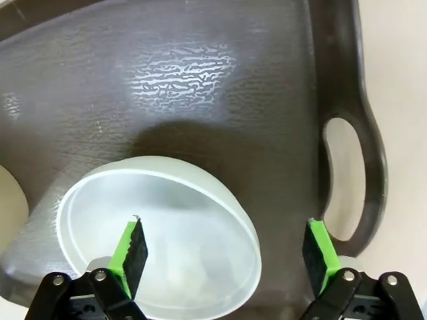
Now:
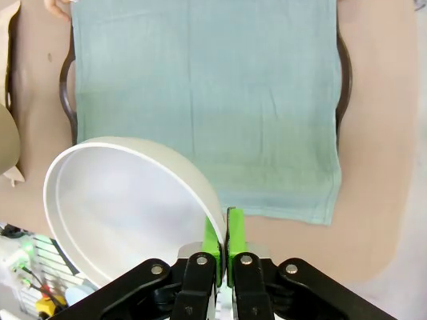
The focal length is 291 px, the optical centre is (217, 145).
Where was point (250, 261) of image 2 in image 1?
on the gripper
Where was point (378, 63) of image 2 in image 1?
out of view
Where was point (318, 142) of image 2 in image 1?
hidden
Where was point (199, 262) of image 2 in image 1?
on the gripper
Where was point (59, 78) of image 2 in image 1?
out of view
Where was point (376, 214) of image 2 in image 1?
hidden
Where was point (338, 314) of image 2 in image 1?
on the gripper
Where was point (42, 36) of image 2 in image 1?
out of view
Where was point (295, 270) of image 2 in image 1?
on the gripper
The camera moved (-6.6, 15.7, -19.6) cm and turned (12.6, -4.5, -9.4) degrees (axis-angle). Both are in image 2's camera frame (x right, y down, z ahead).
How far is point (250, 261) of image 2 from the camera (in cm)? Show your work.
In image 1: it moves with the camera, so can't triangulate
Depth: about 10.4 cm
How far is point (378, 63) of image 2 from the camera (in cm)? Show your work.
In image 1: out of view, so can't triangulate
Depth: about 33.7 cm
